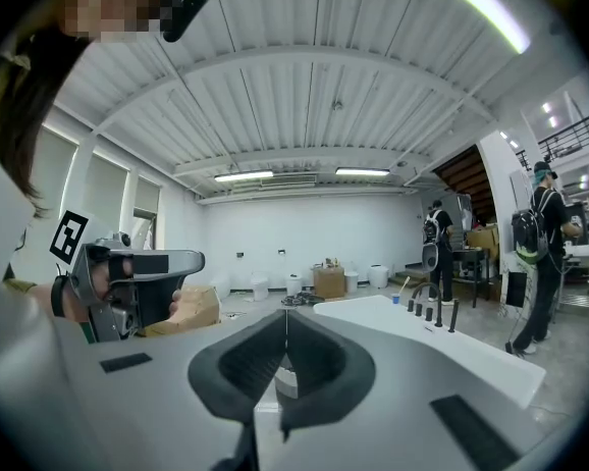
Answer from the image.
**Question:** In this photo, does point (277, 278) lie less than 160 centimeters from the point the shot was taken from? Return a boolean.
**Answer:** false

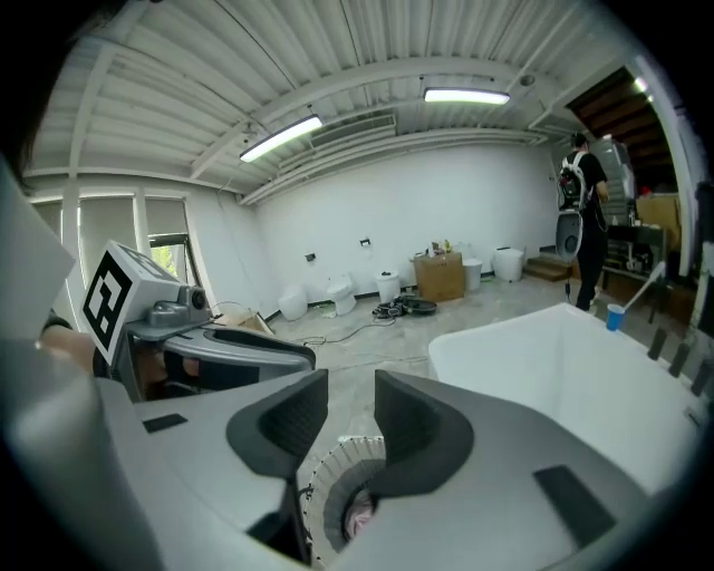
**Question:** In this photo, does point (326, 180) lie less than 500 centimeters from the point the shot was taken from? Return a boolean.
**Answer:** true

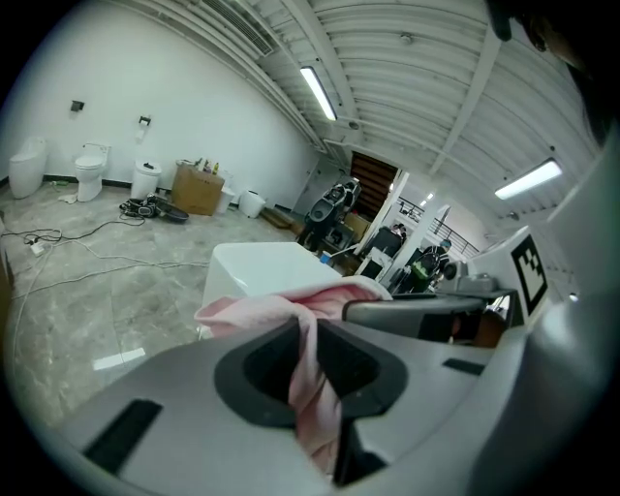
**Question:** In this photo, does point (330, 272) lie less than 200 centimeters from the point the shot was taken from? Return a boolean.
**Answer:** true

